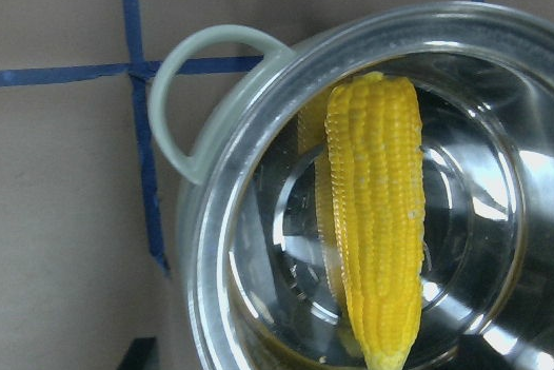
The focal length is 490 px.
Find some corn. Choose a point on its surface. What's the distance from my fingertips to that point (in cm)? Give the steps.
Where the fingertips would meet: at (304, 348), depth ≈ 16.0 cm
Corn: at (374, 125), depth ≈ 23.7 cm
Forward = object depth - fingertip depth = 23.7 - 16.0 = 7.7 cm
Right of the fingertips ≈ 4.0 cm
Down from the fingertips ≈ -8.0 cm
Total distance = √(forward² + right² + down²) = √(7.7² + 4.0² + (-8.0)²) = 11.8 cm
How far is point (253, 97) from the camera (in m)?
0.198
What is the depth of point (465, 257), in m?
0.330
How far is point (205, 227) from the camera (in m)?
0.199
